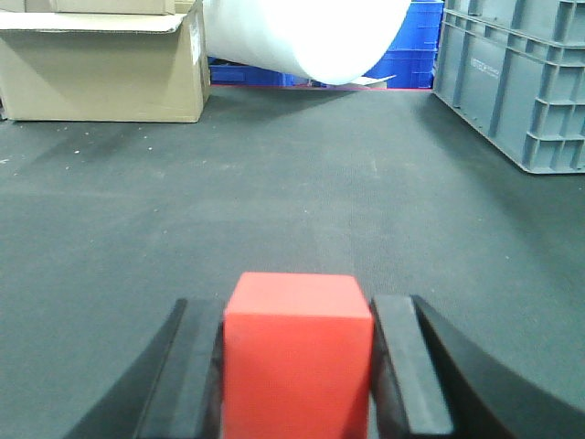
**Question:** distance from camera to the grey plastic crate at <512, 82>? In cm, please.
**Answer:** 89.1

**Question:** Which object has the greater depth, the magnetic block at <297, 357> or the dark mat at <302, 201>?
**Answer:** dark mat

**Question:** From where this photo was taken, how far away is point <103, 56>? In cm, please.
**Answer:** 103.0

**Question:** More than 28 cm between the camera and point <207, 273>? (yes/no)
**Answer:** yes

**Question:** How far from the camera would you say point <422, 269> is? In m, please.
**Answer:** 0.594

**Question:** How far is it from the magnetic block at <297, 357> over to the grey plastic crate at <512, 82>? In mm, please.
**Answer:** 935

